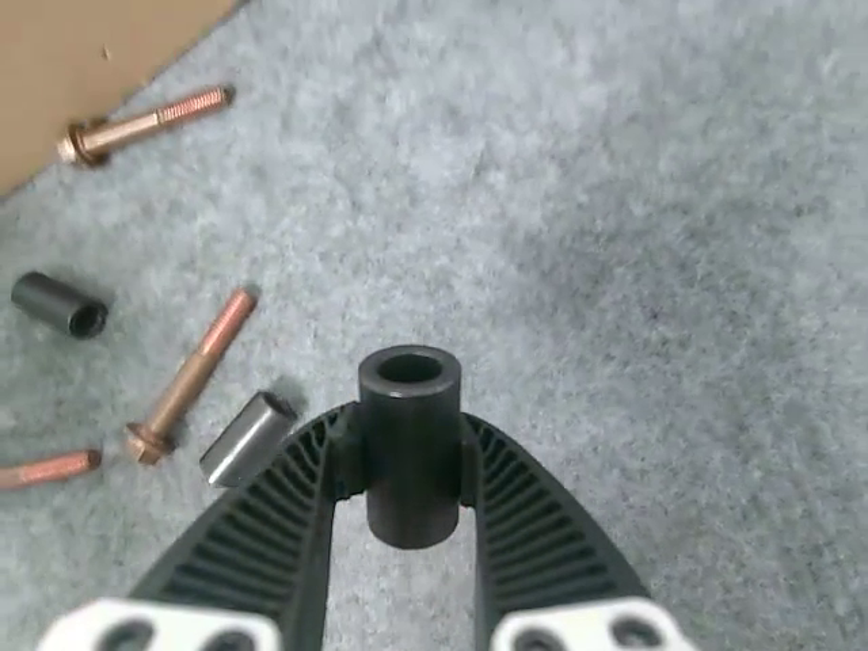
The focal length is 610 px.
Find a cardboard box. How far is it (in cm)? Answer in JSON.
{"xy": [76, 57], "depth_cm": 24.1}
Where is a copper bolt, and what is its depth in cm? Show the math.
Location: (149, 441)
Opposite edges: (134, 454), (255, 303)
Apparent size = √((255 − 134)² + (454 − 303)²) = 193 px
Actual size ≈ 7.2 cm
Depth = focal length × actual size ÷ apparent size = 610 × 7.2 ÷ 193 = 22.8 cm
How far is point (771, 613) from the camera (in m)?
0.19
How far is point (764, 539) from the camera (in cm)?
19.3
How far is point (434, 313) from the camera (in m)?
0.23
